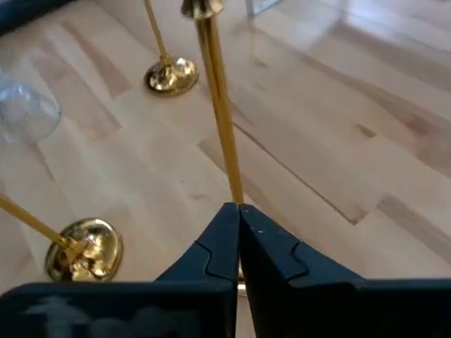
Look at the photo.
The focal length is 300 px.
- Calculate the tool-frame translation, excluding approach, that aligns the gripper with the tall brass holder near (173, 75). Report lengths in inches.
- To center the tall brass holder near (173, 75) on the tool axis, the gripper moves 2.4in left and 1.3in up.
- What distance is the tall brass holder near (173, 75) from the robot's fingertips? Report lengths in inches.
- The fingertips are 11.3in from the tall brass holder near (173, 75).
